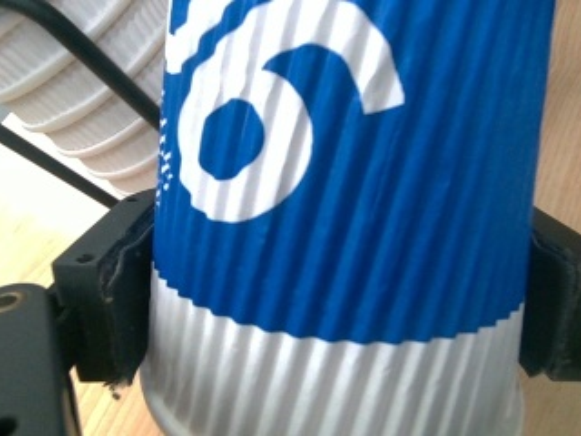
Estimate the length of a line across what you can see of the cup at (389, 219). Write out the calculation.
Physical span ≈ 6.3 cm
Edges: (156, 202), (529, 230)
Span in pixels = √((529 - 156)² + (230 - 202)²) = 374 px
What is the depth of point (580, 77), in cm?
15.3
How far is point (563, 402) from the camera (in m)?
0.106
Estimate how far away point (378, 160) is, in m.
0.053
